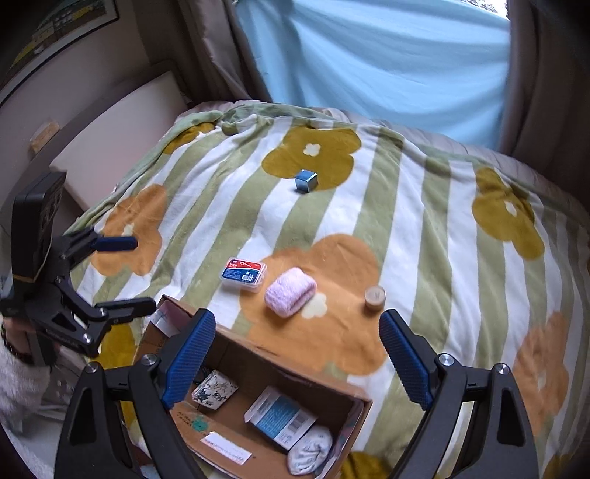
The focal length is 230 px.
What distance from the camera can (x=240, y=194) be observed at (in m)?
0.496

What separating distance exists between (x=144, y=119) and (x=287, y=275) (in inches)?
37.50

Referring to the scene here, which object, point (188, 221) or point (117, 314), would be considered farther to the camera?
point (188, 221)

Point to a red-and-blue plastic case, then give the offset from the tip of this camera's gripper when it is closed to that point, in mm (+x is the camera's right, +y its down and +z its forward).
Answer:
(243, 275), offset (-90, 6, 256)

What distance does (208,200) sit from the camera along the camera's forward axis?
1.657 feet

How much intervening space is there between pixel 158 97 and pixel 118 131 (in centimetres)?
24.1

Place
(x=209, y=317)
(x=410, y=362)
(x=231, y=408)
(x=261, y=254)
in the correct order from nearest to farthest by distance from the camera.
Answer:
(x=410, y=362) → (x=209, y=317) → (x=231, y=408) → (x=261, y=254)

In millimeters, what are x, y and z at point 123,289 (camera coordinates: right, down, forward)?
(-426, 95, 437)

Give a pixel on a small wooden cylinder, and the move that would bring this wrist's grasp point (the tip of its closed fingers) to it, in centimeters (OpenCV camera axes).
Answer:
(375, 297), offset (12.0, 3.5, 19.4)

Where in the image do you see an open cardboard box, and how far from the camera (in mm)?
(256, 350), 245 mm

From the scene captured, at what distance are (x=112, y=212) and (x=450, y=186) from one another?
3.031ft

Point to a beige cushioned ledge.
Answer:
(111, 136)

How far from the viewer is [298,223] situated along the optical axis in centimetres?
44.4

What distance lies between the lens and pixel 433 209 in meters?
0.422

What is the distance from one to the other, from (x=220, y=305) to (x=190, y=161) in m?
0.396

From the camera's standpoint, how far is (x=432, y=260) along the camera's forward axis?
359 mm

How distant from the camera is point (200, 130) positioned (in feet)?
1.975

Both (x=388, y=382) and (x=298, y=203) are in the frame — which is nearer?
(x=388, y=382)

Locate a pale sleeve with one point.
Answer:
[18, 387]

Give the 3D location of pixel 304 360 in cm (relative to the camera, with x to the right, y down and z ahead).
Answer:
(1.4, 16.3, 31.0)

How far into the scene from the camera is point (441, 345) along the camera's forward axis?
271 mm

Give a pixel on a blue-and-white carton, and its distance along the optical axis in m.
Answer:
[278, 418], 0.249 m

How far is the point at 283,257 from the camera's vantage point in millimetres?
427
